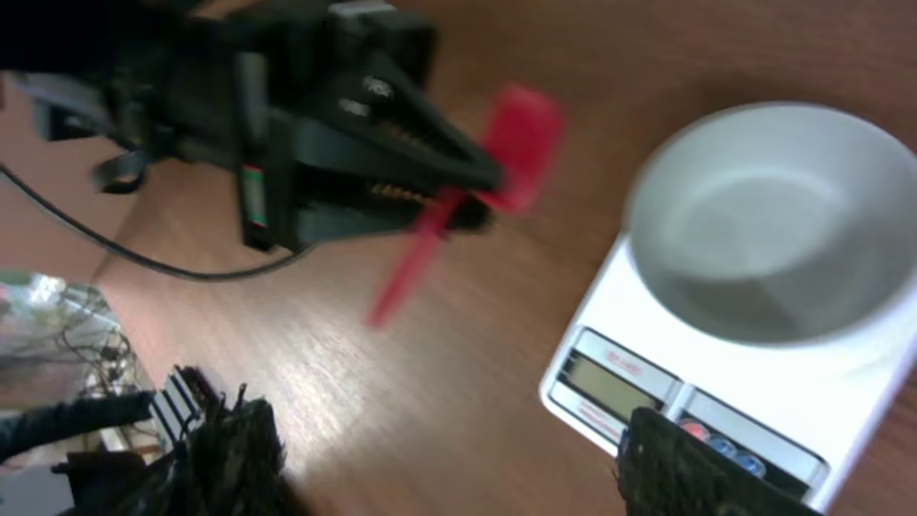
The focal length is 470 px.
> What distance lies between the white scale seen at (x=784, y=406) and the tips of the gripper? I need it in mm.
around 231 millimeters
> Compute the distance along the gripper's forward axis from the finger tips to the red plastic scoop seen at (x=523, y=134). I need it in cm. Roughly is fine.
around 13 centimeters
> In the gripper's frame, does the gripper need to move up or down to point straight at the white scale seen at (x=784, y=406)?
down
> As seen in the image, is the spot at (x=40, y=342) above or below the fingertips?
above
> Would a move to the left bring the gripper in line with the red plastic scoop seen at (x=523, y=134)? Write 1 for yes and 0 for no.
0
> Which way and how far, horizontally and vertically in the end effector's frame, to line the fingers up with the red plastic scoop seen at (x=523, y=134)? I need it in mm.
28 millimeters to the right / 37 millimeters up
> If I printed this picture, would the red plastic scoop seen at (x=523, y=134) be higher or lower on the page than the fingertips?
higher
